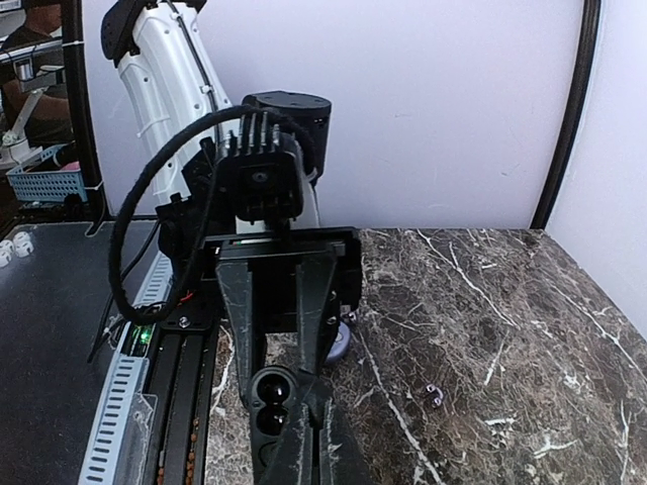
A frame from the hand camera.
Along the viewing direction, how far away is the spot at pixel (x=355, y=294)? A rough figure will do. About 22 centimetres.
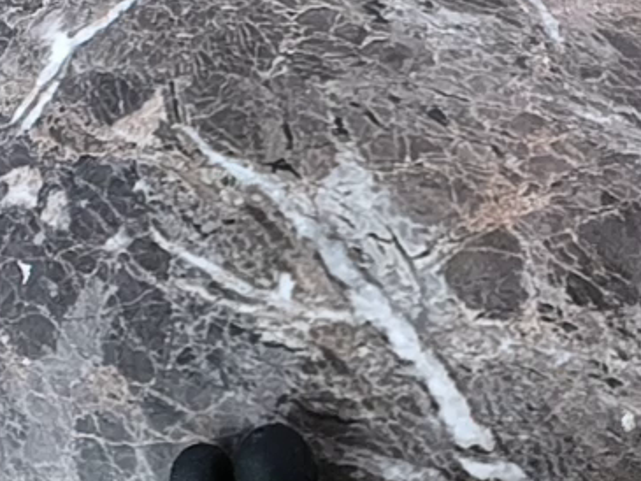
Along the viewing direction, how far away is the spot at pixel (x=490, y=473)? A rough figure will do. About 10 centimetres.
